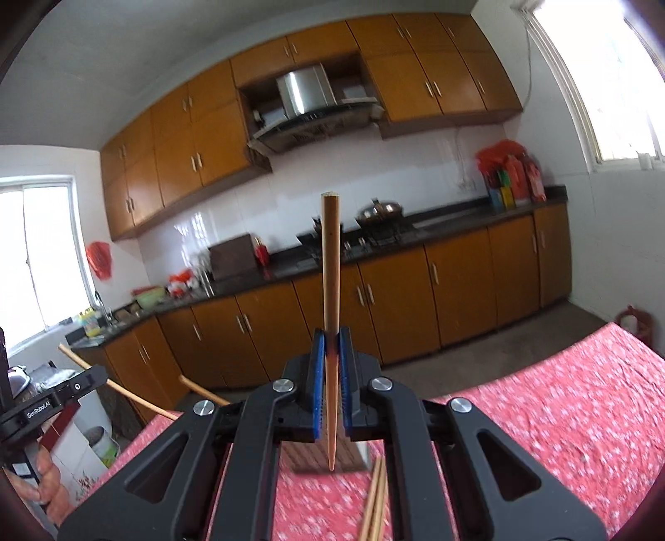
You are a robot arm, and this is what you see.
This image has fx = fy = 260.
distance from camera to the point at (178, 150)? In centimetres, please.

~152.8 cm

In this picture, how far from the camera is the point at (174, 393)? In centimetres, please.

~152.3 cm

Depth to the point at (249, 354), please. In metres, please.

~1.580 m

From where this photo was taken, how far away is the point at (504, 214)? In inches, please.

~51.0 in

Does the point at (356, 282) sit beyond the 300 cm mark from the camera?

No

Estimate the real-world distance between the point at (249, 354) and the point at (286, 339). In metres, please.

~0.298 m

